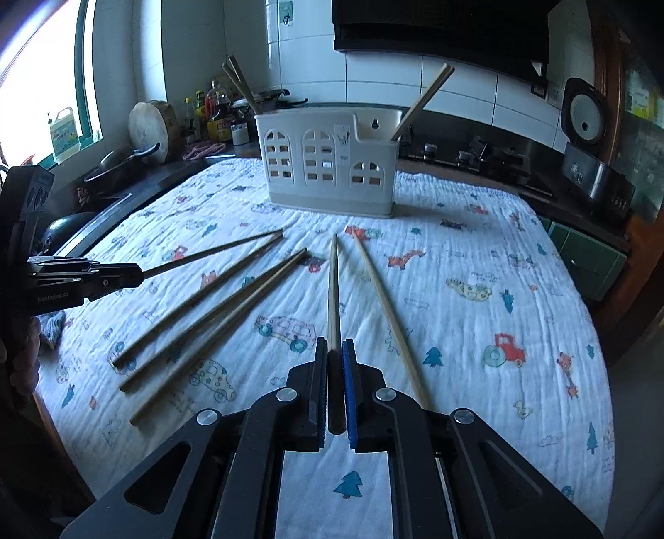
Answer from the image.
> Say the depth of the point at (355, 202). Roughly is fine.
roughly 33 centimeters
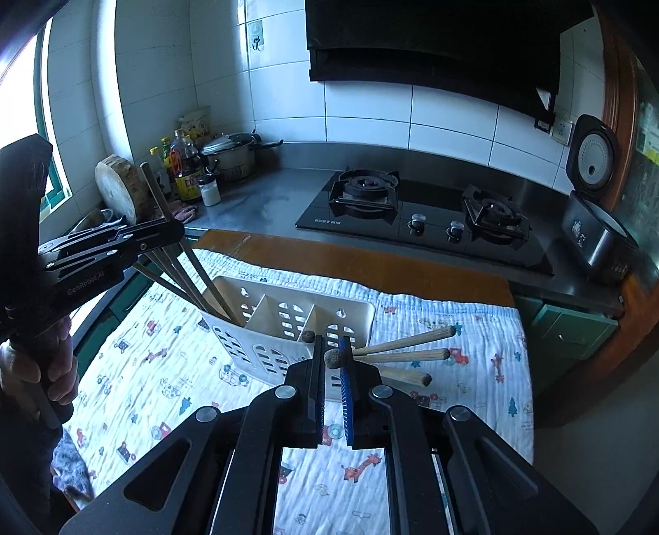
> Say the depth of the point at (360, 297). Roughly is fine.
roughly 45 centimeters
